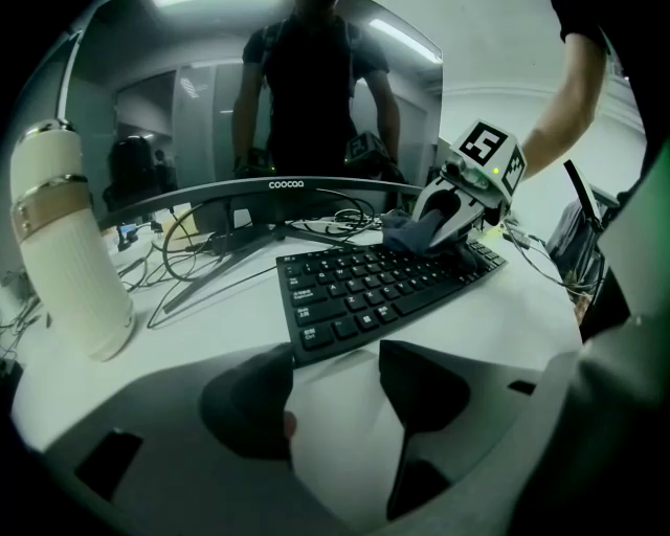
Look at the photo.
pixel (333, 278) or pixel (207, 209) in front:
Pixel (333, 278)
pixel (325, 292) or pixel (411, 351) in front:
Pixel (411, 351)
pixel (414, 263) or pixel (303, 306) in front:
Pixel (303, 306)
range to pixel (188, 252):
9 inches
